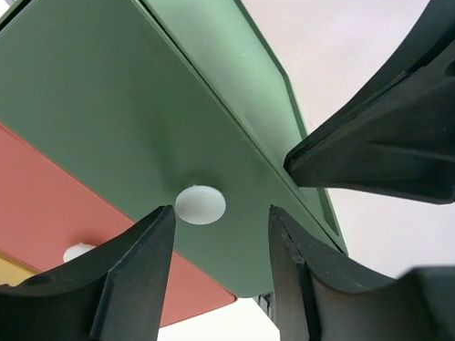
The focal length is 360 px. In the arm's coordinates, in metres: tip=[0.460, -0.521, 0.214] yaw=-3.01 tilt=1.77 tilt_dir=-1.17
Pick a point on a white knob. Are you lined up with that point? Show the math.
White knob: pixel (201, 205)
Spot straight below the gripper: (217, 214)
Gap right in the picture ≈ -0.008 m
Gap up in the picture ≈ -0.002 m
Picture right, in the arm's axes = (cos(yaw), sin(yaw)) = (cos(-3.01), sin(-3.01)) = (-0.991, -0.131)
Picture up, in the arm's axes = (-sin(yaw), cos(yaw)) = (0.131, -0.991)
Move = gap right × picture right + gap up × picture up = -0.008 × (-0.991, -0.131) + (-0.002) × (0.131, -0.991) = (0.008, 0.003) m
Target = tip + move = (0.460, -0.521) + (0.008, 0.003) = (0.468, -0.518) m
Distance to move = √(0.008² + 0.003²) = 0.009 m
Lined up (within 0.02 m)? 0.009 < 0.02, so yes
